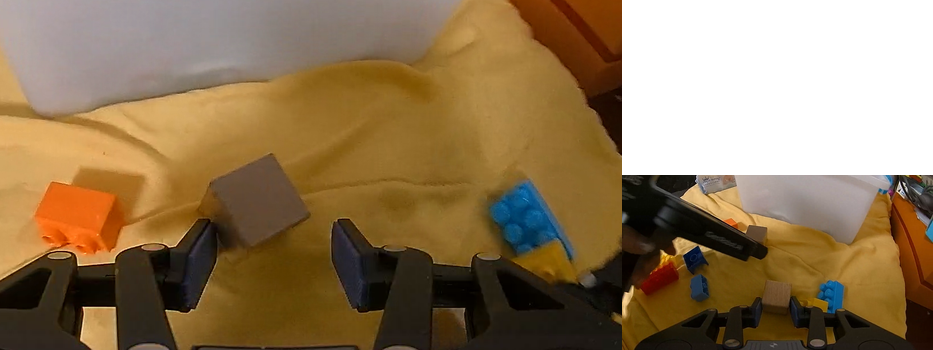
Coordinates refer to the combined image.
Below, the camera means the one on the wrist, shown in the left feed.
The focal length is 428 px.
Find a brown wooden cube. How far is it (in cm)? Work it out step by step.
Location: (256, 206)
Edge pixels: (233, 170), (271, 239)
Apparent size = sqrt((271 - 233)^2 + (239 - 170)^2) = 79 px
Actual size ≈ 2.8 cm
Distance = focal length * actual size / apparent size = 428 * 2.8 / 79 = 15.2 cm
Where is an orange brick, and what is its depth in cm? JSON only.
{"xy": [77, 222], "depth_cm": 14.5}
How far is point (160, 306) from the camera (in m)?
0.075
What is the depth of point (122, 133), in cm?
18.5
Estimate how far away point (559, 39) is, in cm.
27.5
